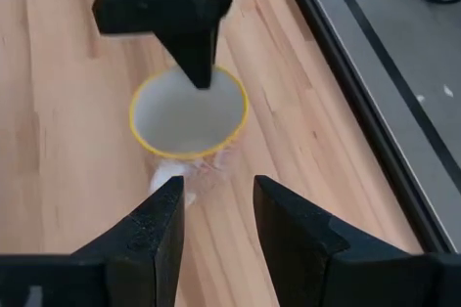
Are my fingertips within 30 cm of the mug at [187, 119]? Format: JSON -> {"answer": true}
